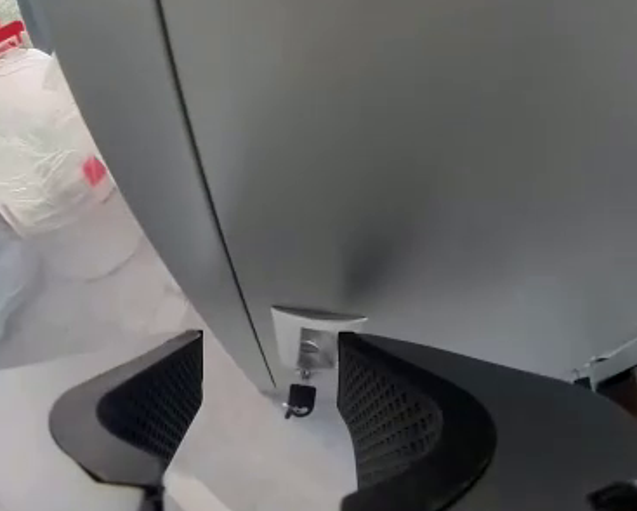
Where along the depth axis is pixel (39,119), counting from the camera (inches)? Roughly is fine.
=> 9 inches.
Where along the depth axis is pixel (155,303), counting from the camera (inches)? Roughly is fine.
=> 18 inches.
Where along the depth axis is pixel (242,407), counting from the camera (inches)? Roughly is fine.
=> 15 inches.
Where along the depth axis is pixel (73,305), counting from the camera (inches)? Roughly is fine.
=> 17 inches.
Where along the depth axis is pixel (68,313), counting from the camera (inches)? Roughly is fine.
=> 17 inches.
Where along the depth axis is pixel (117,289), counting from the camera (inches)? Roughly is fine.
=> 18 inches.
